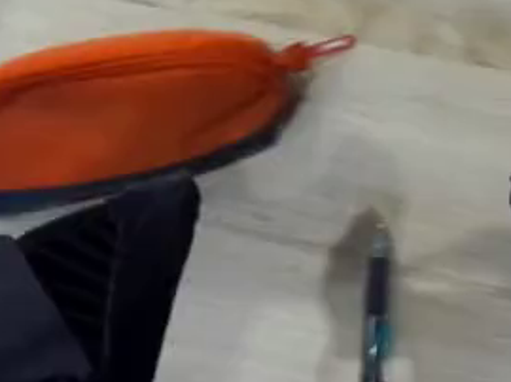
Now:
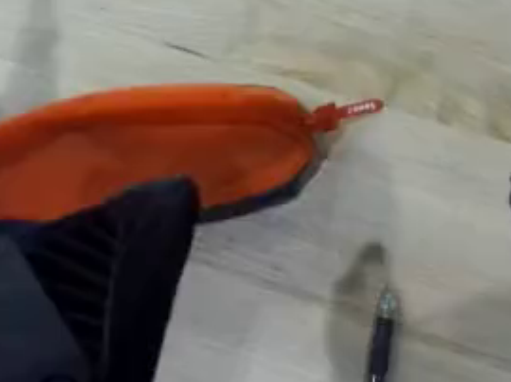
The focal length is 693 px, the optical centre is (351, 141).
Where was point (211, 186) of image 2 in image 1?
[183, 138]
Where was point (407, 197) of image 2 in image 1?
[389, 134]
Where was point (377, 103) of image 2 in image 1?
[349, 38]
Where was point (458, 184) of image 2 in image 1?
[441, 115]
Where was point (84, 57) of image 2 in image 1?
[36, 20]
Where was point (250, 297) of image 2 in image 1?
[236, 252]
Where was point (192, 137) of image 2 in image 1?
[155, 87]
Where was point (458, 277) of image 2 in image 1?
[449, 210]
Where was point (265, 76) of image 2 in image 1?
[229, 22]
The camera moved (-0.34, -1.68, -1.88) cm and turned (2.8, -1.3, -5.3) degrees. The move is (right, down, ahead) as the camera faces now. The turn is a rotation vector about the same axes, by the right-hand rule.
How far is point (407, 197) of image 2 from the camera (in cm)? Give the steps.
In image 1: (389, 134)
Lens distortion: small
Without the rotation = (389, 134) rotated by (-2.8, 1.3, 5.3) degrees = (404, 172)
Shift in y = 172 - 197 = -25 px
Pixels from centre = 172 - 141 = 31 px
Depth = (focal length · move down - pixels from centre · move ahead) / shift = (693 · (-1.68) - 31 · (-1.88)) / (-25) = (-1164.24 - (-58.28)) / (-25) = -1105.96 / (-25) = 44.2 cm
